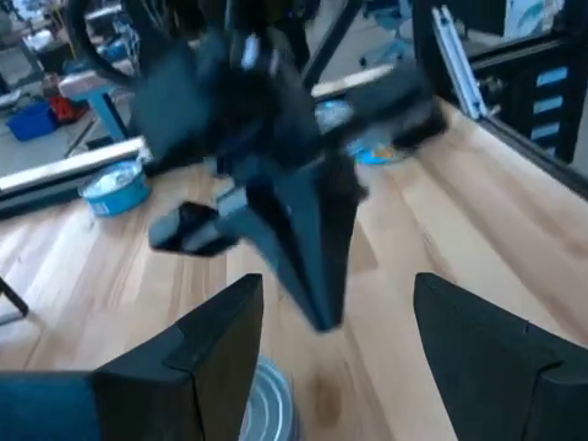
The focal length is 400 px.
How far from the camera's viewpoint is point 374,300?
298 millimetres

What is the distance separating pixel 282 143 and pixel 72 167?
57.7 centimetres

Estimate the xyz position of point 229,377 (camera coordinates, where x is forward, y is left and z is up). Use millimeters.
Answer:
(75, 12, -30)

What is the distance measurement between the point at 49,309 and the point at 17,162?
12.682ft

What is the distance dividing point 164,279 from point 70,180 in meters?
0.339

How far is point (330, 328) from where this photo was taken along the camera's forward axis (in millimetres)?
189

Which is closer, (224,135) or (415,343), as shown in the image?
(224,135)

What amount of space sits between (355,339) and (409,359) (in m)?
0.039

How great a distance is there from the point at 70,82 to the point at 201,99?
1.565m

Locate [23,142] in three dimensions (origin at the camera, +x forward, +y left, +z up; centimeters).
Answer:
(398.2, 266.2, 76.8)

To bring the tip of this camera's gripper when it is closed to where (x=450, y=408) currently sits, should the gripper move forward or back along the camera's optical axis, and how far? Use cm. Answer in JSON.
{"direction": "back", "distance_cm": 2.3}

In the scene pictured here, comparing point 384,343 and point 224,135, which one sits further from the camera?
point 384,343

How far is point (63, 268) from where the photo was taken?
0.446 meters

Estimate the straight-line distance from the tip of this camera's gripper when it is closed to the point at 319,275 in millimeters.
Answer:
81

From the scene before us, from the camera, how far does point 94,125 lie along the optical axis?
153.39 inches

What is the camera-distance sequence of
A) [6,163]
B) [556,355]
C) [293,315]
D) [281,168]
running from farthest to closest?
1. [6,163]
2. [293,315]
3. [281,168]
4. [556,355]

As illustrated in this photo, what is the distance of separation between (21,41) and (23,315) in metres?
5.480

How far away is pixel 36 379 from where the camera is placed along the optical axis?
3.5cm

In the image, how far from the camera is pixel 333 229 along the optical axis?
7.86 inches

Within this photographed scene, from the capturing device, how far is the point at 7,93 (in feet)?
15.390

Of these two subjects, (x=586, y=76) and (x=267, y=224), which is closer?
(x=267, y=224)

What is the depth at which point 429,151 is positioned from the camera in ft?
1.476

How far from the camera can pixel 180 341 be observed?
0.067 m

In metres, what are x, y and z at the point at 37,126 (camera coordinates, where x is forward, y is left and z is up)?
(4.201, 2.670, 0.976)

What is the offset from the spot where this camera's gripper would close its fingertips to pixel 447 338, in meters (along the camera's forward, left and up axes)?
(-0.024, -0.020, -0.006)

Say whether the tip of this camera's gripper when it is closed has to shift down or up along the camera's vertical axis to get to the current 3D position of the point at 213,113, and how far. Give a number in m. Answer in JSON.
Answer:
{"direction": "up", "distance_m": 0.066}

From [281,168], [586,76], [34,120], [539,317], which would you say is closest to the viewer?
[281,168]
